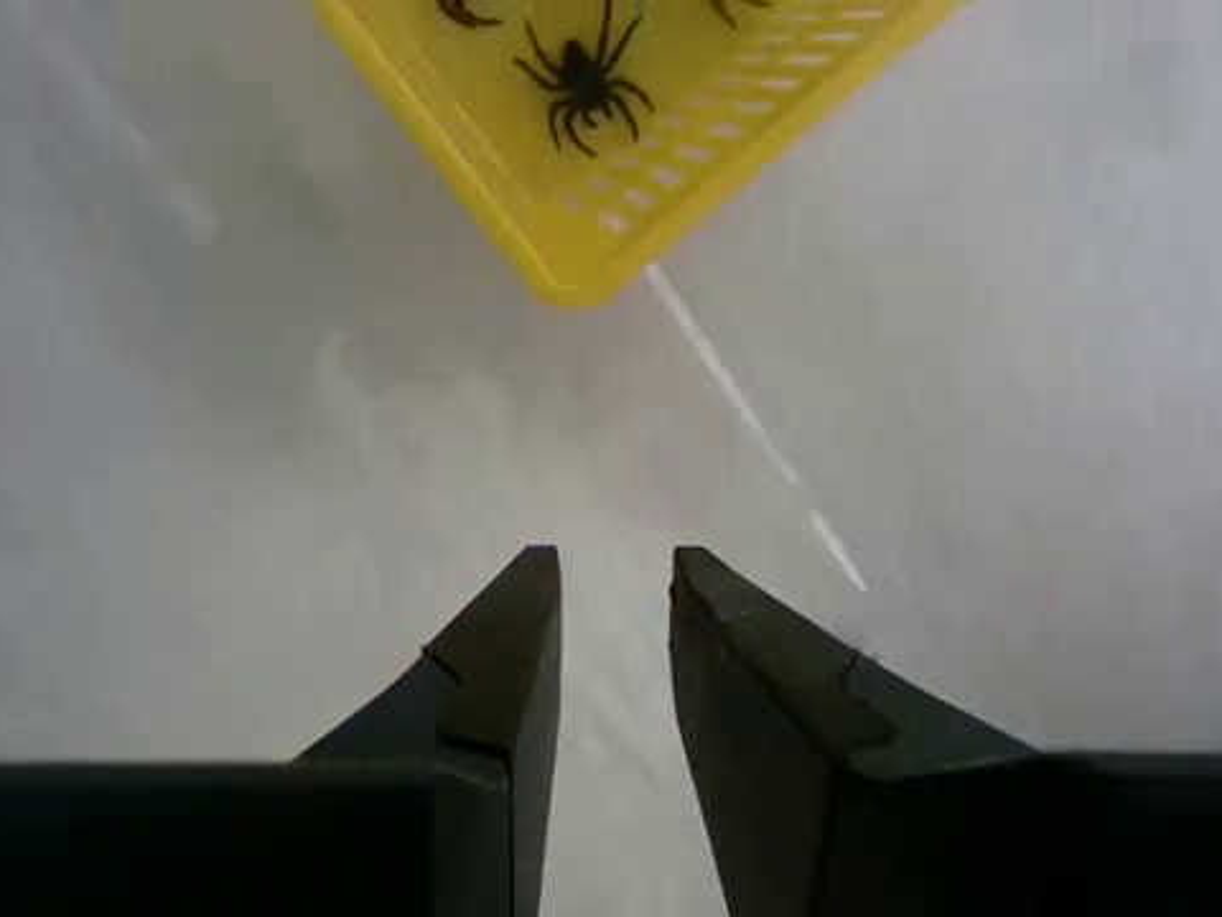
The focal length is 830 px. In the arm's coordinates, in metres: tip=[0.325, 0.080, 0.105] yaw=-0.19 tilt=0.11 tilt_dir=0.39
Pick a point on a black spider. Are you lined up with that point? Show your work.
Black spider: at (576, 77)
Where the gripper would land: (557, 401)
Offset right in the image ≈ 0.004 m
Offset up in the image ≈ 0.076 m
Image right, in the arm's axes = (cos(yaw), sin(yaw)) = (cos(-0.19), sin(-0.19)) = (0.982, -0.189)
Image up, in the arm's axes = (-sin(yaw), cos(yaw)) = (0.189, 0.982)
Move = offset right × image right + offset up × image up = 0.004 × (0.982, -0.189) + 0.076 × (0.189, 0.982) = (0.018, 0.074) m
New position = tip + move = (0.325, 0.080) + (0.018, 0.074) = (0.343, 0.154) m
Length of the move = √(0.018² + 0.074²) = 0.076 m
Lined up (within 0.02 m)? 0.076 ≥ 0.02, so no
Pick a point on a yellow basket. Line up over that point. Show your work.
Yellow basket: at (584, 215)
Where the gripper would land: (557, 401)
Offset right in the image ≈ 0.003 m
Offset up in the image ≈ 0.046 m
Image right, in the arm's axes = (cos(yaw), sin(yaw)) = (cos(-0.19), sin(-0.19)) = (0.982, -0.189)
Image up, in the arm's axes = (-sin(yaw), cos(yaw)) = (0.189, 0.982)
Move = offset right × image right + offset up × image up = 0.003 × (0.982, -0.189) + 0.046 × (0.189, 0.982) = (0.012, 0.045) m
New position = tip + move = (0.325, 0.080) + (0.012, 0.045) = (0.337, 0.125) m
Length of the move = √(0.012² + 0.045²) = 0.047 m
Lined up to begin with (within 0.02 m)? 0.047 ≥ 0.02, so no
